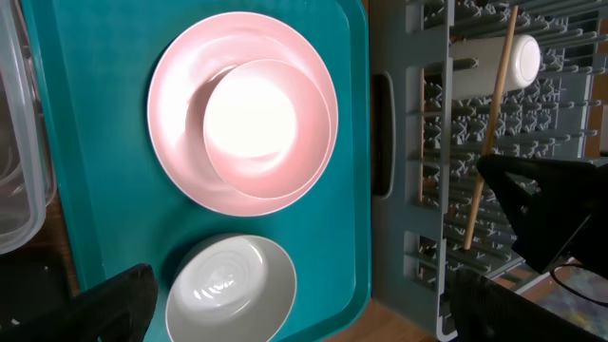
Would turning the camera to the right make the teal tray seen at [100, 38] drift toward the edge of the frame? Yes.
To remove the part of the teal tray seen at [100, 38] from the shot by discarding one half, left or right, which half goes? Left.
